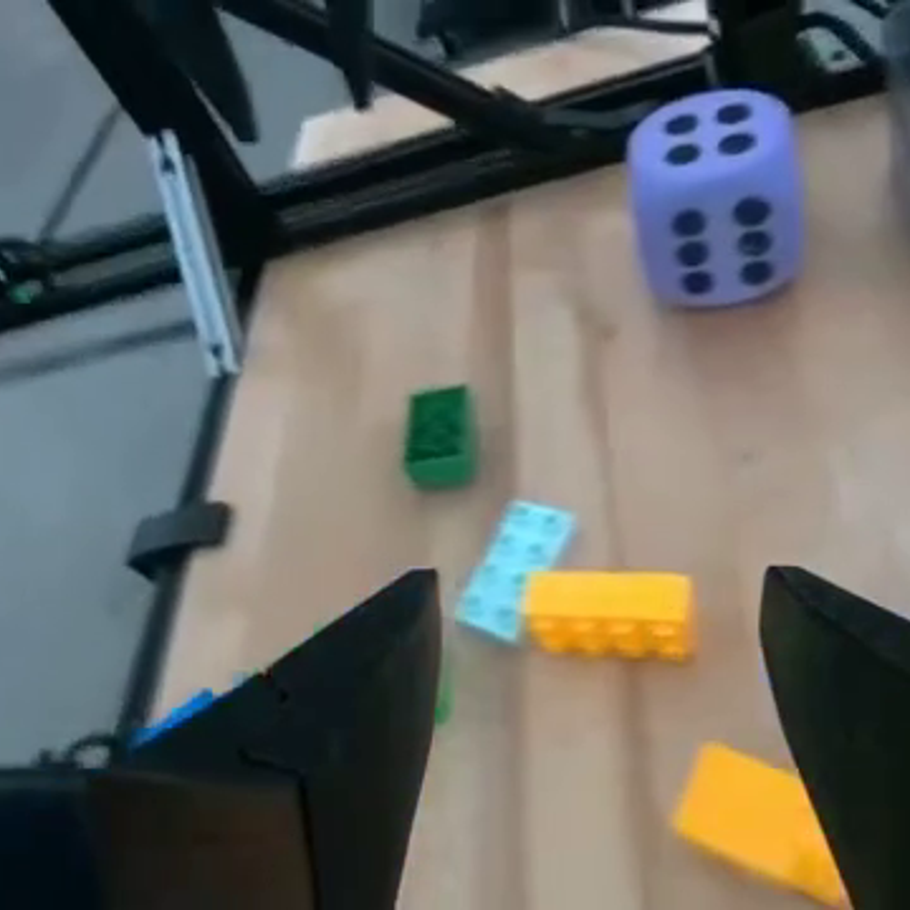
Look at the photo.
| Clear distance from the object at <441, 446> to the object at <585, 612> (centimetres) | 9 |
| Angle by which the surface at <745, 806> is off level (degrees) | 1 |
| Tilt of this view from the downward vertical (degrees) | 43 |
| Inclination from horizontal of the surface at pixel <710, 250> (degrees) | 88 |
